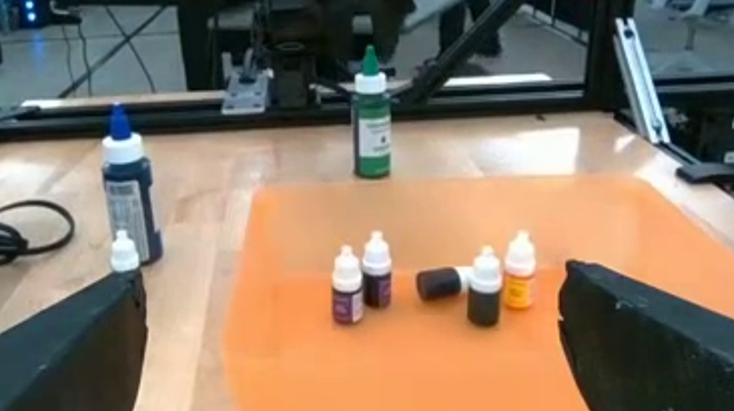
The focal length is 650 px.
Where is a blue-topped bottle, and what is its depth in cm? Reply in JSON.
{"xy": [129, 171], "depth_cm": 45.2}
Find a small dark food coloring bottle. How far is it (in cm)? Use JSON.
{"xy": [378, 265], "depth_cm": 40.7}
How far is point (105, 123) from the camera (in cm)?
75.2
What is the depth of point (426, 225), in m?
0.428
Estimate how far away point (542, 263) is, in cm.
43.8
